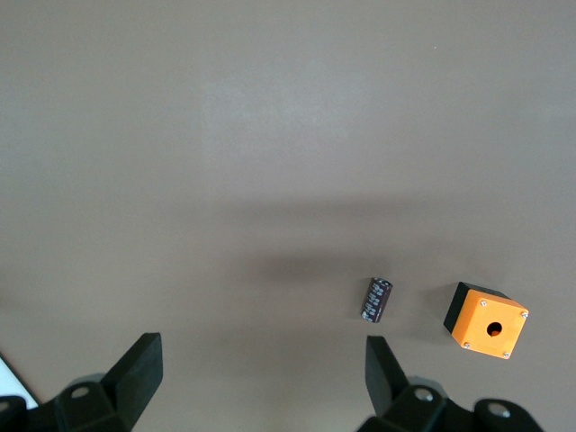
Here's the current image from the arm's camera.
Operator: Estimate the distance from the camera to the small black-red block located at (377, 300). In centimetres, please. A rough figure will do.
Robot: 52
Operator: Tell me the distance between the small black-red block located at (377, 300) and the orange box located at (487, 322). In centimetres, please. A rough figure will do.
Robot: 15
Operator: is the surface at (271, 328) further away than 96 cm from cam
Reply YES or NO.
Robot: NO
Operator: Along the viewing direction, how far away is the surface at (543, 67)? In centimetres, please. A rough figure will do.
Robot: 47
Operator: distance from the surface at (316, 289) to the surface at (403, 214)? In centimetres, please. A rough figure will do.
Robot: 17
